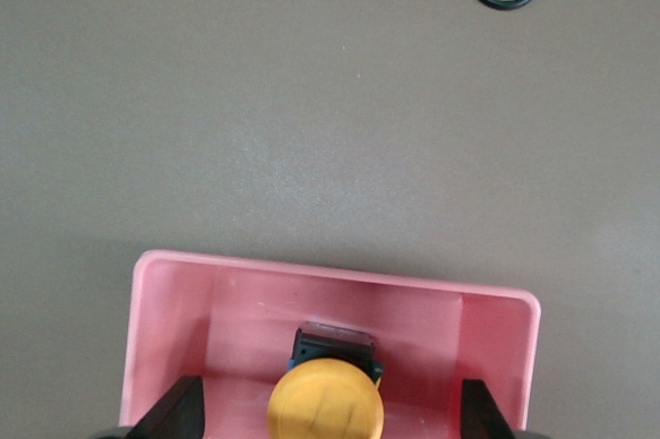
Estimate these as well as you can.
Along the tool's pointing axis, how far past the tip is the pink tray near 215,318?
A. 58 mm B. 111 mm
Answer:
A. 58 mm
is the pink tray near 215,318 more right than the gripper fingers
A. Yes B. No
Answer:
B. No
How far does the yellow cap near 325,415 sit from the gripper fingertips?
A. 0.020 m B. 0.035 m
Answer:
A. 0.020 m
